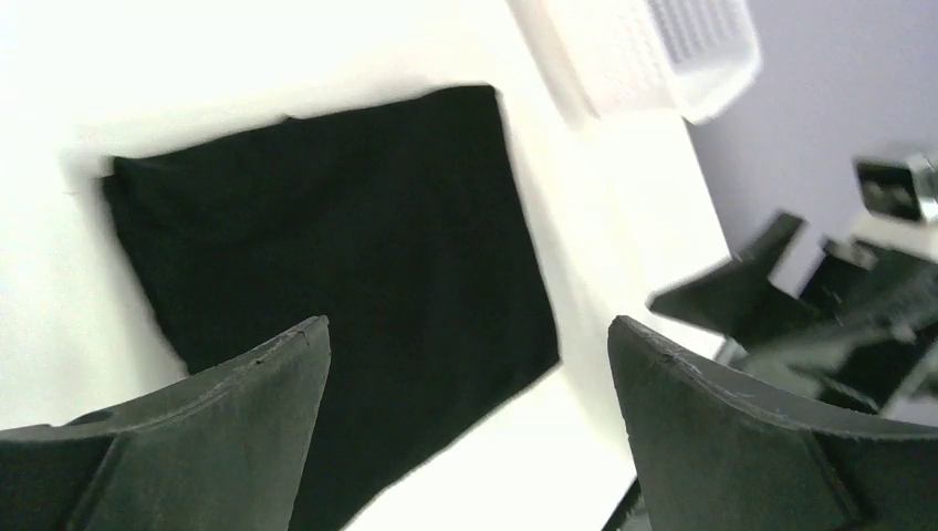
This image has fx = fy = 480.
With respect to the gripper tips, the lateral displacement of the black cloth at (x=340, y=216) is 83 mm to the left.
Measured along the approach axis, the fingertips are short of the black cloth at (x=340, y=216) by 140 mm.
